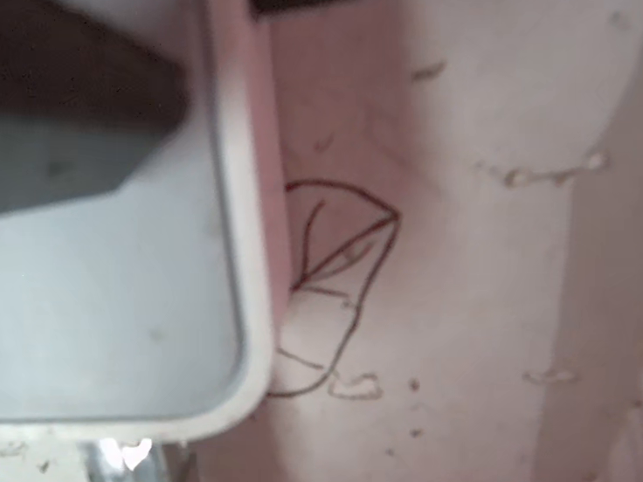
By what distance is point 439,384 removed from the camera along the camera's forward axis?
0.08 m

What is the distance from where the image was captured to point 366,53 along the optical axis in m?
0.07

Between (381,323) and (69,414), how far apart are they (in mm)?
41

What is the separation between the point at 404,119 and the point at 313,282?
0.070ft

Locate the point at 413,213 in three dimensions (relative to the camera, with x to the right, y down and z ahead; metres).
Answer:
(0.010, -0.003, 0.076)

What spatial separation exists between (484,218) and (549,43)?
0.02 m

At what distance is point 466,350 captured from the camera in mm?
81

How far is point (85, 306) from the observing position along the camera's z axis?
0.05 metres

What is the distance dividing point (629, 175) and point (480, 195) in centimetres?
1.5

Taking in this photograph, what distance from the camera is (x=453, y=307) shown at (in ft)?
0.26

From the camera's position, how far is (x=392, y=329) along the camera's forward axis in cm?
8.0

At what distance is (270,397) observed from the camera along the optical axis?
84mm

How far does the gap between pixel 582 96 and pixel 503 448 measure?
4.2 cm

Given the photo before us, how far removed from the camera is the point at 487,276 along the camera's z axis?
0.08 m

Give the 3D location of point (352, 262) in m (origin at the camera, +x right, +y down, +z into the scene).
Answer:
(0.003, 0.003, 0.078)

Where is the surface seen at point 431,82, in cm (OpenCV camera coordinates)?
(1.1, -1.6, 7.2)

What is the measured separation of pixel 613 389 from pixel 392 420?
2.6 cm

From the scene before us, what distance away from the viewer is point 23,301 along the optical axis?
5.4cm
